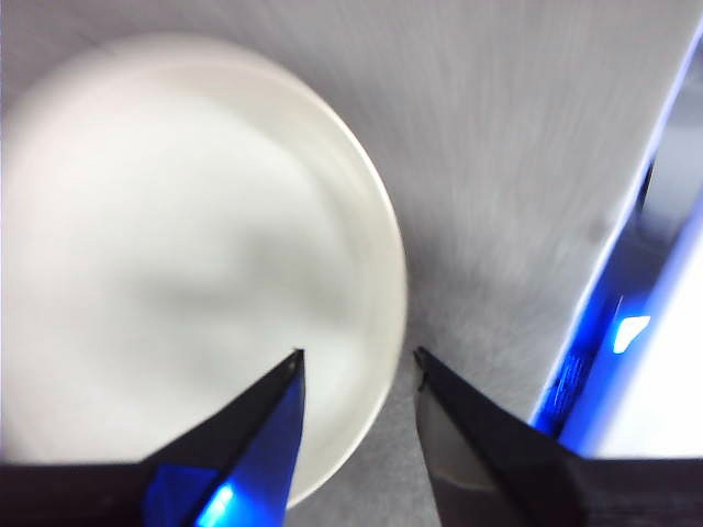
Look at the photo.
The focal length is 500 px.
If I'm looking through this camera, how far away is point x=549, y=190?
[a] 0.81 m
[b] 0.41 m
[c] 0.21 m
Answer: c
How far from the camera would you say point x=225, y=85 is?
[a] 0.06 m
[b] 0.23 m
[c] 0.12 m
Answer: b
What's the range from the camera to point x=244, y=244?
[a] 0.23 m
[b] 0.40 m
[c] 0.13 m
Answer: a
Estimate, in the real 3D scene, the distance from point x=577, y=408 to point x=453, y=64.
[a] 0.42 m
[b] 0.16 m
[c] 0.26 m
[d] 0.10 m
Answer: b
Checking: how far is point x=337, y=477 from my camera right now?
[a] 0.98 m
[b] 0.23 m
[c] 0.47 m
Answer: b
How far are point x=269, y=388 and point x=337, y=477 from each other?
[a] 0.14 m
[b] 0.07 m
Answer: a
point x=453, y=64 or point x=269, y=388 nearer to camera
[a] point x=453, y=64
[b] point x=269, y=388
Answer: b
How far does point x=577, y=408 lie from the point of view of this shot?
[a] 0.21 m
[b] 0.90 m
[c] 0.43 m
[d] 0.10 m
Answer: a
